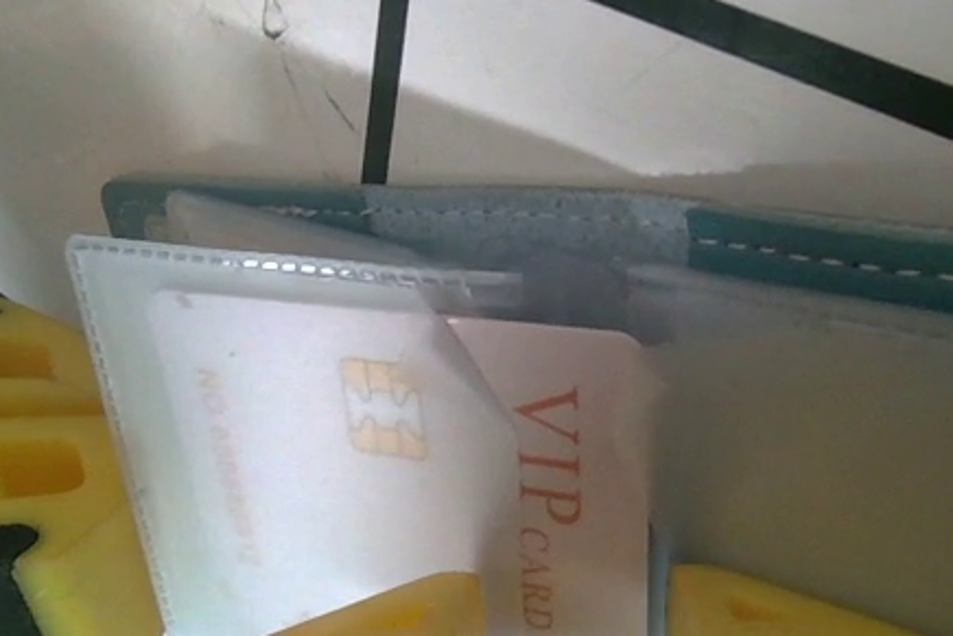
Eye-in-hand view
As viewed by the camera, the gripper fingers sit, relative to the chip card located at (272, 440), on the right.
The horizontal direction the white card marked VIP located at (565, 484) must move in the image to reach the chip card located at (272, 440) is left.
